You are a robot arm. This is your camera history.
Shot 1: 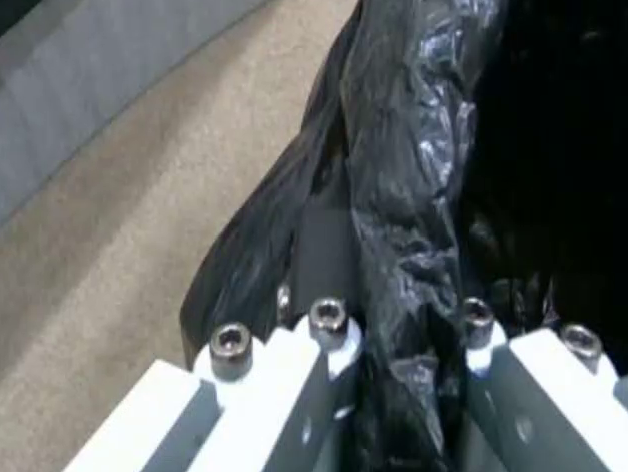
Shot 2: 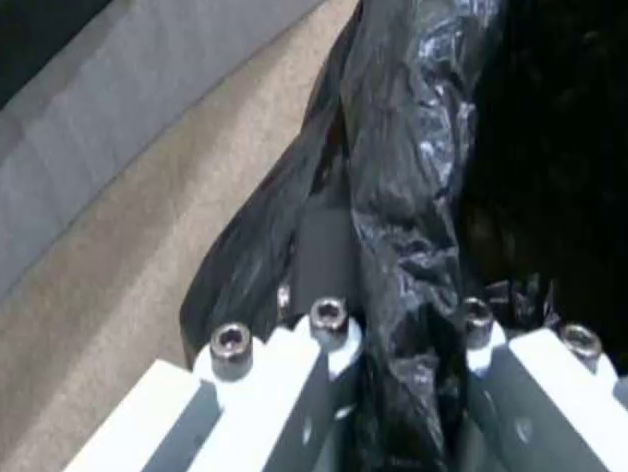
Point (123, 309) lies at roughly 515 millimetres from the camera.
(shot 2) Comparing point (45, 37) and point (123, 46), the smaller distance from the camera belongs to point (45, 37).
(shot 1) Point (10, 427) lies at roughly 448 millimetres from the camera.
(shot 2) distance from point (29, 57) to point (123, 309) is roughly 211 millimetres
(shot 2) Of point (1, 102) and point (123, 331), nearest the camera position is point (1, 102).
